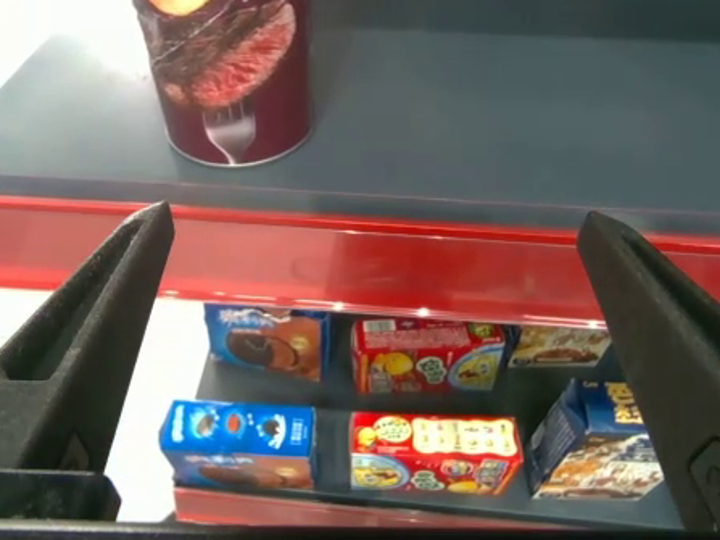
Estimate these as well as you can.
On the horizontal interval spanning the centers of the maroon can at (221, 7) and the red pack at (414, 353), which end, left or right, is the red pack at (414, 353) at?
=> Right
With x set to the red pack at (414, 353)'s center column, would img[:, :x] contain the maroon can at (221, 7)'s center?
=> Yes
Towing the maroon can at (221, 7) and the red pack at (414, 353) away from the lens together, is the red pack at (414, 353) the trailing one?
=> No
